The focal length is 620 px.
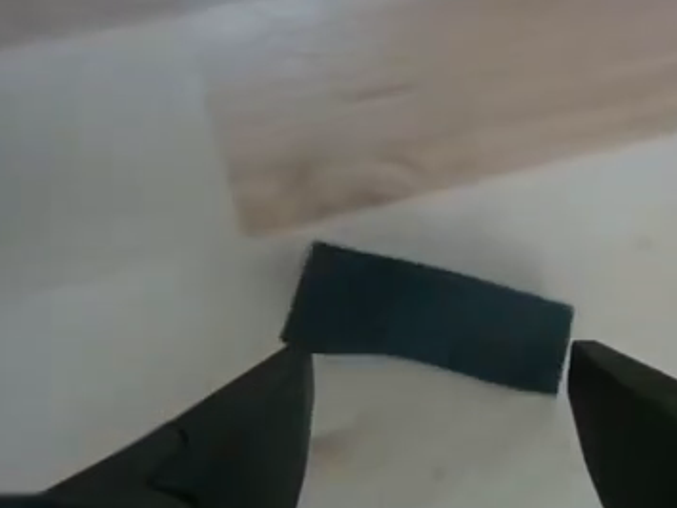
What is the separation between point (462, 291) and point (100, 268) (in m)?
0.071

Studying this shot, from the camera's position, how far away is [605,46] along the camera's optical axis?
0.129m

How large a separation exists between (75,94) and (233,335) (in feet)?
0.178

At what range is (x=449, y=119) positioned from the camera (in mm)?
127

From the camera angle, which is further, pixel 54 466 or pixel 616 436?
pixel 54 466

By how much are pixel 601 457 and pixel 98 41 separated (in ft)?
0.370

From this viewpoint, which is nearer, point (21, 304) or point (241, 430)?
point (241, 430)

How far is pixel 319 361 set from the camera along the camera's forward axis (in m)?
0.131

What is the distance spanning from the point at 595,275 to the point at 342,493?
0.244ft

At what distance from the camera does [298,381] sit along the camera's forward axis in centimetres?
9.3

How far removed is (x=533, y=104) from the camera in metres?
0.129

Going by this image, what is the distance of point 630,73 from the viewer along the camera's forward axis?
0.429 ft

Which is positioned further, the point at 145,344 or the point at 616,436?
the point at 145,344

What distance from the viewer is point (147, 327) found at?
125 mm

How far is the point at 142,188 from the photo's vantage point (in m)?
0.122

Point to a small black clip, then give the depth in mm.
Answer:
[426, 319], 125 mm

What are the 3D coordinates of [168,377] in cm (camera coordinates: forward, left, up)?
(12.7, 3.4, -2.5)

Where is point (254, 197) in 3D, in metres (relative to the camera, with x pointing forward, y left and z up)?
(0.125, 0.016, 0.011)
